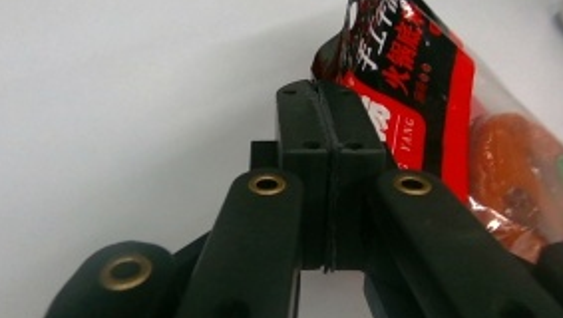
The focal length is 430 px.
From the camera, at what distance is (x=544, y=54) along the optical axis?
232 mm

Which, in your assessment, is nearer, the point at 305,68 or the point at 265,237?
the point at 265,237

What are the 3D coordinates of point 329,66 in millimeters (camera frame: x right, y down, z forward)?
(15, -29, 136)

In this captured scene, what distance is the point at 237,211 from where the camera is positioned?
0.236 feet

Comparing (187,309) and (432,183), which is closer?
(187,309)

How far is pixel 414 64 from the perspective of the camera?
135 millimetres

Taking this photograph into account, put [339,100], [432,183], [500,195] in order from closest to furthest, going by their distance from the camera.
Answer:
[432,183], [339,100], [500,195]

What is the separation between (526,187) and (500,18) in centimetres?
14.6

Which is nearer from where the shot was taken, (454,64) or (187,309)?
(187,309)

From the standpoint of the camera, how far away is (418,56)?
13.6cm

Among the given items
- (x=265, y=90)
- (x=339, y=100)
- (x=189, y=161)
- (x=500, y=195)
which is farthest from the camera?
(x=265, y=90)

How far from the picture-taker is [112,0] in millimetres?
190

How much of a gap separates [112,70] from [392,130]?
11.3cm

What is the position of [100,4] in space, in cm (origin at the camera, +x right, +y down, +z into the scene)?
(-8.0, -6.8, 18.8)

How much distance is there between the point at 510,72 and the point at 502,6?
0.183 feet

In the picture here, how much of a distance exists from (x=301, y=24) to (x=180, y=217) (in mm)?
113

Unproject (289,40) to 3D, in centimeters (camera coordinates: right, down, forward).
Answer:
(0.4, -5.5, 19.9)

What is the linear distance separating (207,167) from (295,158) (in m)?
0.08

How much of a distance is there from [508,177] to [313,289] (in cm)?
7.1

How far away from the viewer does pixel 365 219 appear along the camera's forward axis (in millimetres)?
87

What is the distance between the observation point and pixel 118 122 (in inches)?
6.27

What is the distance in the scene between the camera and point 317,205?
0.293ft

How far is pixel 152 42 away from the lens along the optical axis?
0.597 ft
